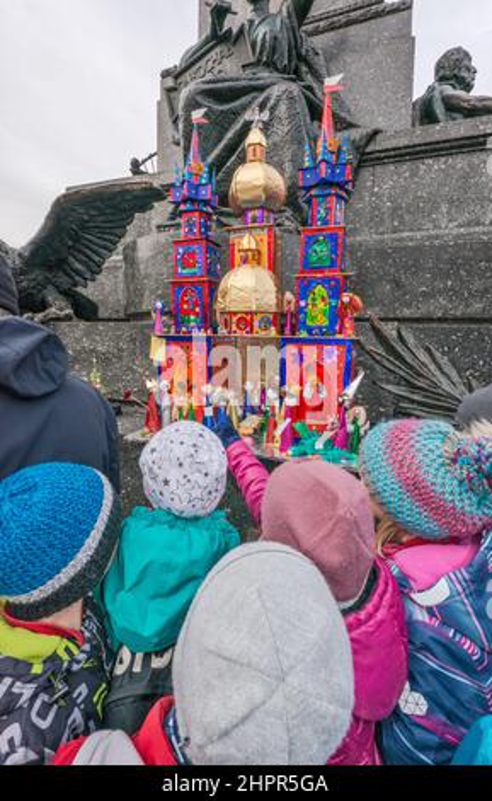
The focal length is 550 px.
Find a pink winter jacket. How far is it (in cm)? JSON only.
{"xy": [363, 633], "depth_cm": 89.7}
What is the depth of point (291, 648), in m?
0.641
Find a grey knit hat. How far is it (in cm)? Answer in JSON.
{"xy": [263, 663], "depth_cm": 63.0}
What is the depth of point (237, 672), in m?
0.630
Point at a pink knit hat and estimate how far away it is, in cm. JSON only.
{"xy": [322, 522], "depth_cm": 88.7}
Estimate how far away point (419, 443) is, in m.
1.069
